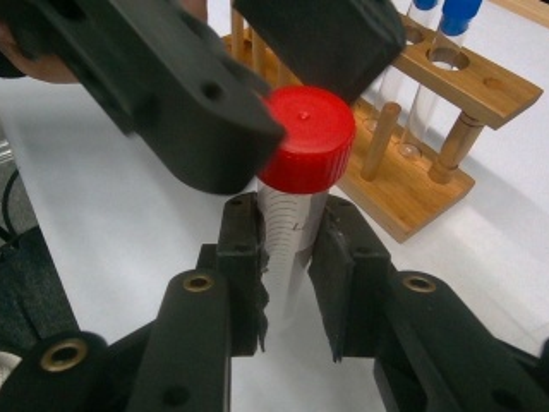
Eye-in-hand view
Measured from the camera, the surface at (294, 208) is 73 millimeters away.
Measured from the camera, the surface at (467, 136) is 215 millimeters away.
Measured from the camera, the surface at (114, 215) is 237 millimeters away.
Measured from the camera, the surface at (143, 189) is 251 millimeters away.
Measured from the camera, the surface at (126, 263) is 217 millimeters away.
Measured from the camera, the surface at (36, 165) is 258 millimeters away.
Looking through the camera, the surface at (524, 71) is about 353 millimeters away.
